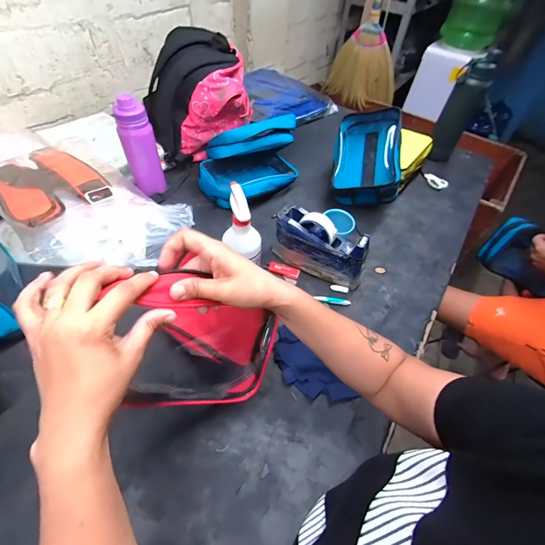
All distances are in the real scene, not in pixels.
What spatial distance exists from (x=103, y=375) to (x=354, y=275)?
19.26 inches

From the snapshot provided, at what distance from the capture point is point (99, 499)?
20.6cm

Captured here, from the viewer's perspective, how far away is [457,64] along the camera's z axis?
1.387 meters

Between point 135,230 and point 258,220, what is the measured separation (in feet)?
1.031

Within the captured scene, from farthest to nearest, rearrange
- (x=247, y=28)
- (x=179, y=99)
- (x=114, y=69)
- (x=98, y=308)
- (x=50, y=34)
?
(x=247, y=28) → (x=114, y=69) → (x=50, y=34) → (x=179, y=99) → (x=98, y=308)

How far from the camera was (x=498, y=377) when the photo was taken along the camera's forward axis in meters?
1.101

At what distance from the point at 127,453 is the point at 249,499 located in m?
0.181

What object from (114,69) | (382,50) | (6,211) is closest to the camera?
(6,211)

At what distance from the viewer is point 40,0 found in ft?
2.563

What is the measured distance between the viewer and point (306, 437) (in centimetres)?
44.3

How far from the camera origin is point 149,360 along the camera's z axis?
0.468 metres

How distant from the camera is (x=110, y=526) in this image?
21.0 cm

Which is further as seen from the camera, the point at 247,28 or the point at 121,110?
the point at 247,28

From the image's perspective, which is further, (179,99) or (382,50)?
(382,50)

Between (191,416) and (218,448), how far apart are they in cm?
6.2

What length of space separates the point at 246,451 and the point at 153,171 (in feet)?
2.187

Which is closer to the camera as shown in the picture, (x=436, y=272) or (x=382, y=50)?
(x=436, y=272)

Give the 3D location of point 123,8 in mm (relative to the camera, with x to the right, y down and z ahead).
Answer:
(-488, -863, 942)

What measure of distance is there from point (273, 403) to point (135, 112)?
67.2 cm

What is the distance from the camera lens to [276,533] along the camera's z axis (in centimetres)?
37.1

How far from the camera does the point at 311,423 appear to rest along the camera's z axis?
17.99 inches

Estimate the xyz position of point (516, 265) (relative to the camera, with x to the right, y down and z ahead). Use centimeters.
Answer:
(71.3, -1.9, 84.1)

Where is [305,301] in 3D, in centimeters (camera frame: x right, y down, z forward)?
(3.7, 3.2, 32.2)
